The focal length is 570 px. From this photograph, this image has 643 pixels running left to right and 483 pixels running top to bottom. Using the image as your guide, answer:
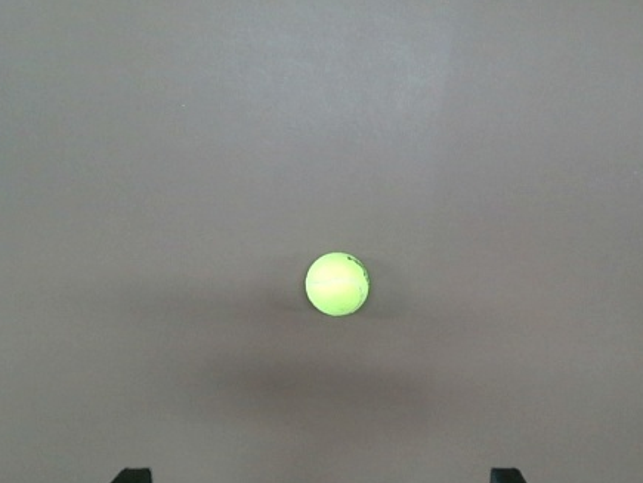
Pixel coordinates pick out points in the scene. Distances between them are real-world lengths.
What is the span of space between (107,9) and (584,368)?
0.644m

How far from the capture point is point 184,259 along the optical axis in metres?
0.631

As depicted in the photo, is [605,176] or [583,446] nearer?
[605,176]

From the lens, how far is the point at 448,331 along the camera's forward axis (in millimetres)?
635

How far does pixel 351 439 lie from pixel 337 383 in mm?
71

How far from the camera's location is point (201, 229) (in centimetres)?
62.6

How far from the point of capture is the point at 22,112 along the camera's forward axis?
24.18 inches

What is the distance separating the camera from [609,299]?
2.046ft

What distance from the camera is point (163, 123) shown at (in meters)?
0.611

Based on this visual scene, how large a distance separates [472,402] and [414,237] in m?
0.205

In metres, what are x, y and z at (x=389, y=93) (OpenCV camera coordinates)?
(0.072, -0.154, 0.600)

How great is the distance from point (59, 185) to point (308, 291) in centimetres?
28.6

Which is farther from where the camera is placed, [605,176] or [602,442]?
[602,442]

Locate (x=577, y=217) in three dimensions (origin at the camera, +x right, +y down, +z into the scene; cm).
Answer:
(28.1, -2.6, 61.2)

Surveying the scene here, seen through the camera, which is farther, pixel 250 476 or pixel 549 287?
pixel 250 476

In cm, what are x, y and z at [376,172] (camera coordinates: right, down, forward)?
(5.9, -7.4, 61.2)

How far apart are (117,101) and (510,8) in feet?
1.368

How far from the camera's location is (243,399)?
25.67 inches

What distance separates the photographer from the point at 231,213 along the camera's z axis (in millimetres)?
623

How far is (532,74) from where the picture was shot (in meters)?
0.593

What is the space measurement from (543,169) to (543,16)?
156mm
